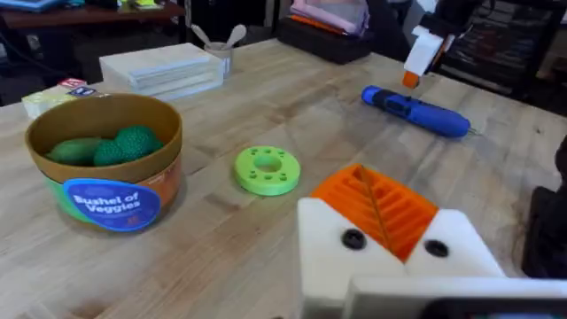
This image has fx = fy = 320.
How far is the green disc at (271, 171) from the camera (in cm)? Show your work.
Real span ≈ 8.5 cm
Opposite edges: (235, 171), (299, 171)
Apparent span = 299 - 235 = 64 px
Distance from the camera = focal length × real span / apparent span = 320 × 8.5 / 64 = 42.5 cm
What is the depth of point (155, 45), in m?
2.98
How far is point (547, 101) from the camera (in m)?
1.51
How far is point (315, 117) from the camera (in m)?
0.60
